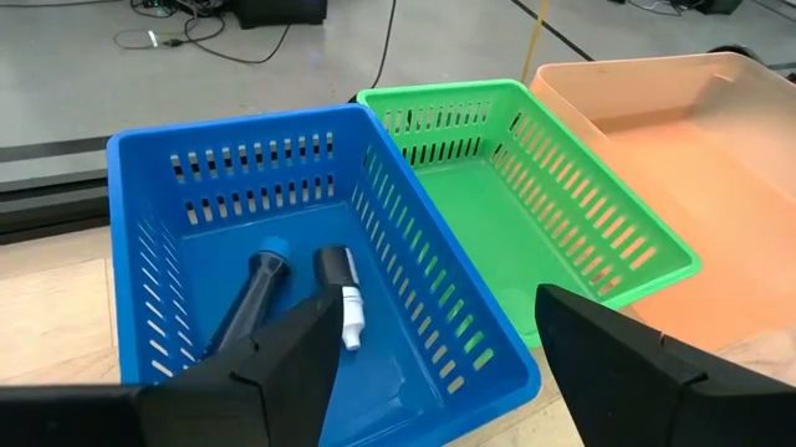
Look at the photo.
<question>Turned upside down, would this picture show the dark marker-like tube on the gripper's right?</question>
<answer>Yes</answer>
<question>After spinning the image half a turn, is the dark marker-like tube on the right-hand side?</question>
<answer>Yes</answer>
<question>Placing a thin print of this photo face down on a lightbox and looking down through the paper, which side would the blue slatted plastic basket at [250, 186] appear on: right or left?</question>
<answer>Right</answer>
